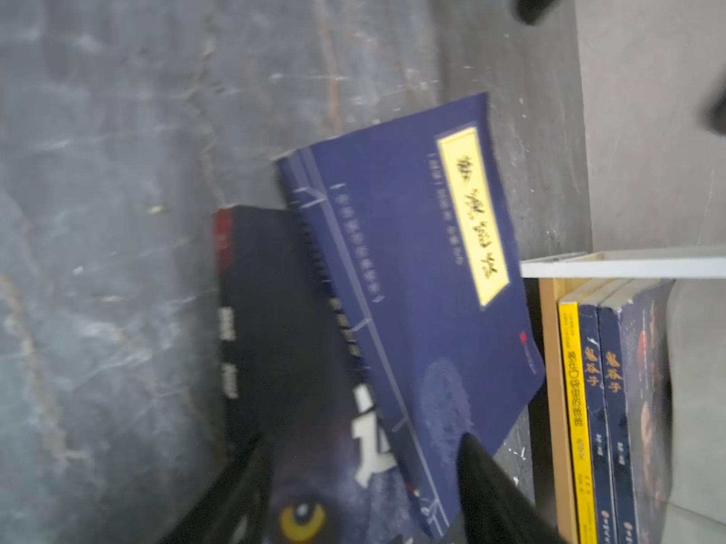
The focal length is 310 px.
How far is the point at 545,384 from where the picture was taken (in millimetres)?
280

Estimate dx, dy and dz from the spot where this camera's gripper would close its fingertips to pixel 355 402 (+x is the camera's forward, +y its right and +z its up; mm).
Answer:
(36, -6, -1)

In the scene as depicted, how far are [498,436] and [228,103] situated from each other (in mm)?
212

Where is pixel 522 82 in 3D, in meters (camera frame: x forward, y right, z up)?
(0.313, 0.165, 0.183)

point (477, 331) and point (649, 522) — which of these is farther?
point (649, 522)

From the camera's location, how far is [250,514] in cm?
6.5

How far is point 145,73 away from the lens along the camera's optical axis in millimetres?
98

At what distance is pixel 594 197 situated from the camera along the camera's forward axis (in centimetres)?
49.4

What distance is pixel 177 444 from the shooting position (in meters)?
0.10

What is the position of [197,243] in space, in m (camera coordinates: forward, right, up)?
(0.105, -0.057, 0.009)

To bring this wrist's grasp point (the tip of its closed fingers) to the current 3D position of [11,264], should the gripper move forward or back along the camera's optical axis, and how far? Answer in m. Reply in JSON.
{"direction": "back", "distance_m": 0.017}

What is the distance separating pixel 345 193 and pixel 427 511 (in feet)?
0.49

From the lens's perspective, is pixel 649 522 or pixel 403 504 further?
pixel 649 522

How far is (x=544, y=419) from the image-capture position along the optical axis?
291mm

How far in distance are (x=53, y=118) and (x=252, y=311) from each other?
72mm

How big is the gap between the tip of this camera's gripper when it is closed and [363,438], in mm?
43

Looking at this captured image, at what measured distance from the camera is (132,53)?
0.316 ft

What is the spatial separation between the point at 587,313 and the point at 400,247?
0.19 metres

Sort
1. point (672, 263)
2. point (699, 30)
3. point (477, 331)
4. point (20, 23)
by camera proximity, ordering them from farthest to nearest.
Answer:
point (699, 30)
point (672, 263)
point (477, 331)
point (20, 23)

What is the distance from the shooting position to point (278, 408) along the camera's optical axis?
10.8 cm

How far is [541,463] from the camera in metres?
0.30

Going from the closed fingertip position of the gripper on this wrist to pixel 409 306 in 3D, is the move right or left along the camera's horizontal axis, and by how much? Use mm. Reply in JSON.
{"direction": "right", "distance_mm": 19}

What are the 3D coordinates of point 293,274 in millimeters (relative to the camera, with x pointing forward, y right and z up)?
(113, -26, -1)

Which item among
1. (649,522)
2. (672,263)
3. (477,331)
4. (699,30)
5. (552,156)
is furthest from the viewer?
(699,30)

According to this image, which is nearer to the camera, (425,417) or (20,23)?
(20,23)

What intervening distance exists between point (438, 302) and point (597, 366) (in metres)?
0.18
